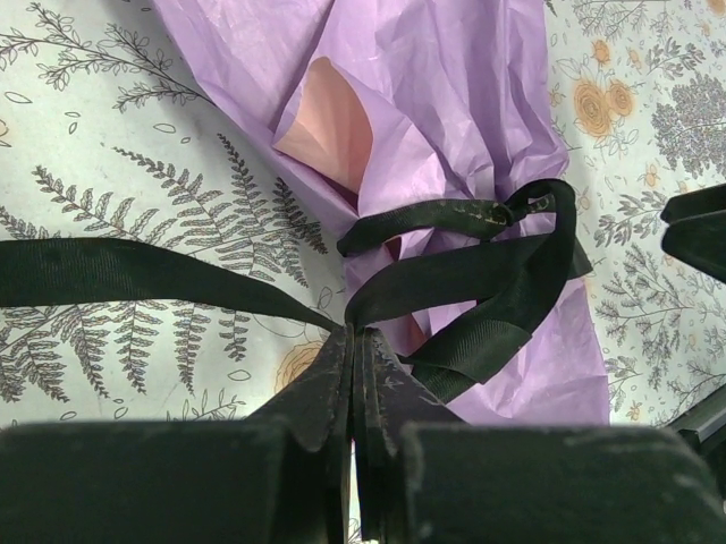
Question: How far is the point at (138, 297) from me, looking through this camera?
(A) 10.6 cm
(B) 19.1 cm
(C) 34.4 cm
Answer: B

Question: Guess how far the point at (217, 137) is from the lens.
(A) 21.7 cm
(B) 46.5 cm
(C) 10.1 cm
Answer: A

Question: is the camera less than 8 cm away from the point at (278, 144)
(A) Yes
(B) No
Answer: B

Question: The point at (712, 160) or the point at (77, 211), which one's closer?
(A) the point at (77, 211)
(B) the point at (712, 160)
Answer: A

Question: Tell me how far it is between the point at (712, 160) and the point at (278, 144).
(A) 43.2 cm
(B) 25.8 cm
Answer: A

